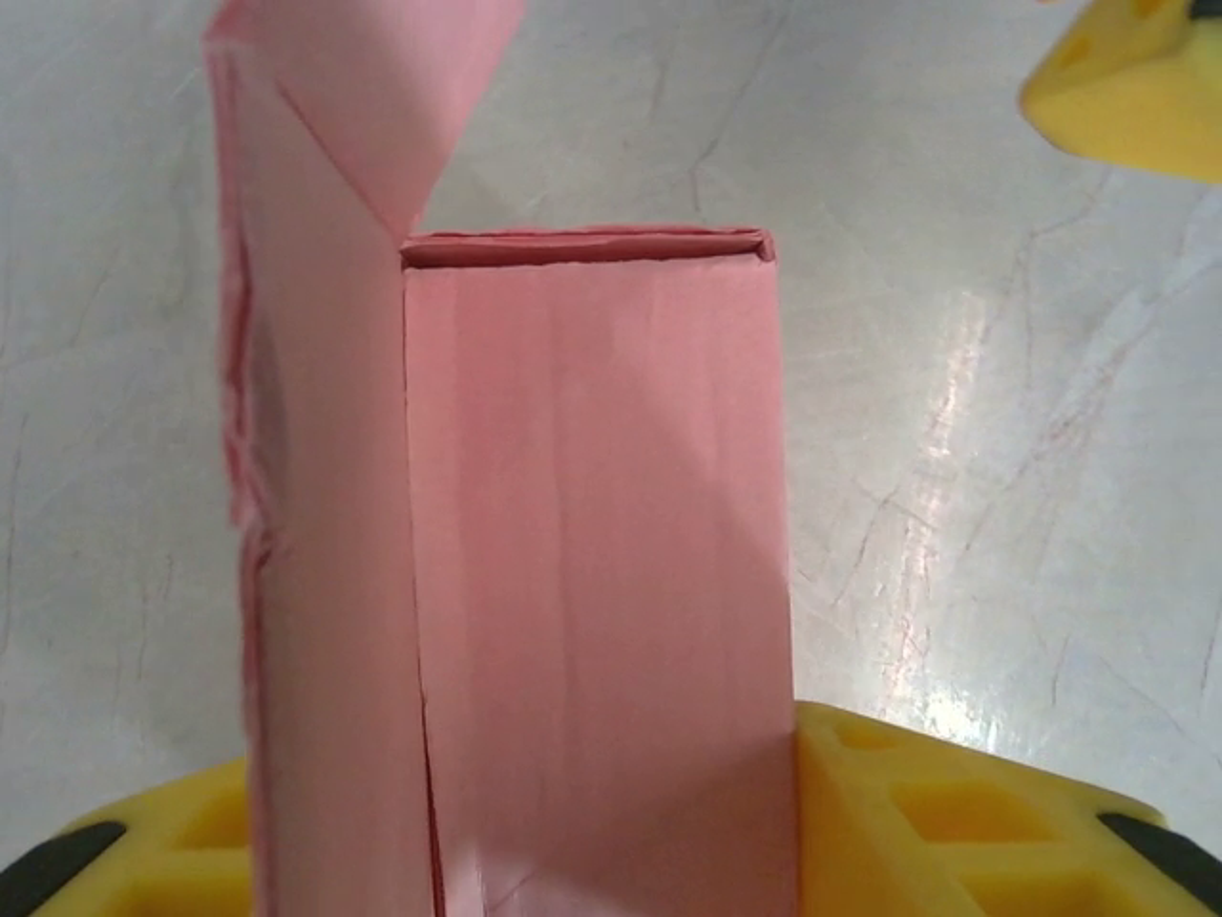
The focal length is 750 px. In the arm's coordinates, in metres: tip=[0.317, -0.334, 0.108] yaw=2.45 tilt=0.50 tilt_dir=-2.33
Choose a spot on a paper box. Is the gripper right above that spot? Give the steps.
Paper box: pixel (503, 444)
Where the gripper would land: (606, 744)
Gap right in the picture ≈ -0.011 m
Gap up in the picture ≈ 0.037 m
Picture right, in the arm's axes = (cos(yaw), sin(yaw)) = (cos(2.45), sin(2.45)) = (-0.770, 0.638)
Picture up, in the arm's axes = (-sin(yaw), cos(yaw)) = (-0.638, -0.770)
Move = gap right · picture right + gap up · picture up = -0.011 · (-0.770, 0.638) + 0.037 · (-0.638, -0.770) = (-0.015, -0.036) m
Goal = tip + move = (0.317, -0.334) + (-0.015, -0.036) = (0.302, -0.370) m
Distance to move = √((-0.015)² + (-0.036)²) = 0.039 m
Lined up (within 0.02 m)? 0.039 ≥ 0.02, so no
